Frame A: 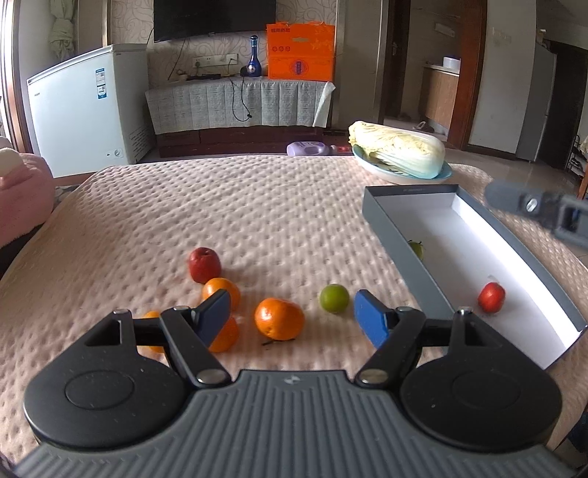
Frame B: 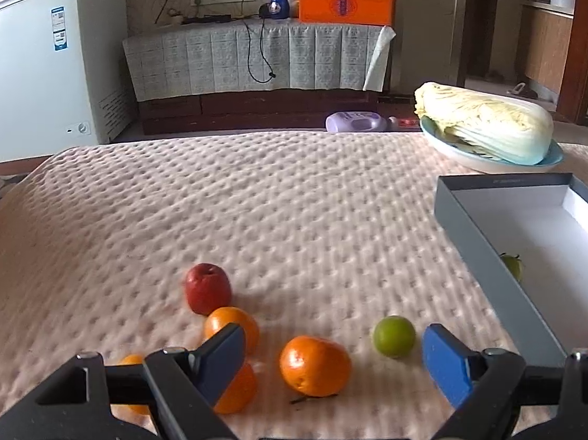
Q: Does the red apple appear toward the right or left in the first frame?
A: left
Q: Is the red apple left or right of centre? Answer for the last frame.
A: left
